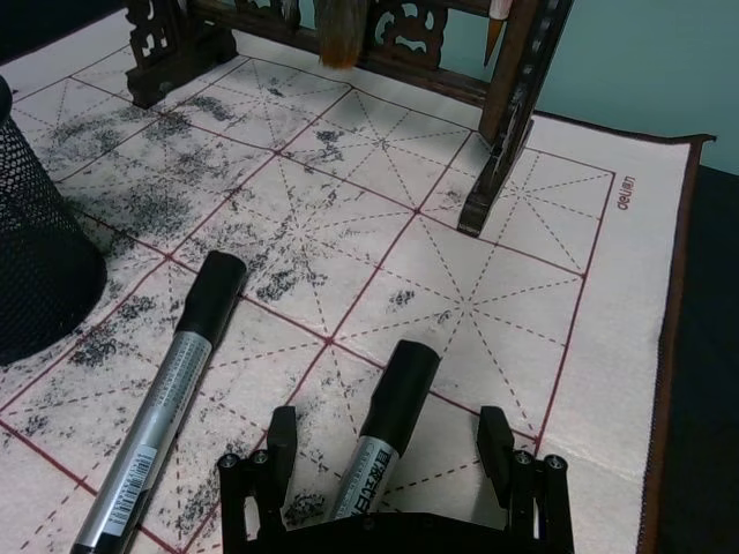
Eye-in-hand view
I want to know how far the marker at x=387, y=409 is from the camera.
6.8 inches

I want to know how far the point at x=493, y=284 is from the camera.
9.1 inches

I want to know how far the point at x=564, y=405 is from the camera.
7.6 inches

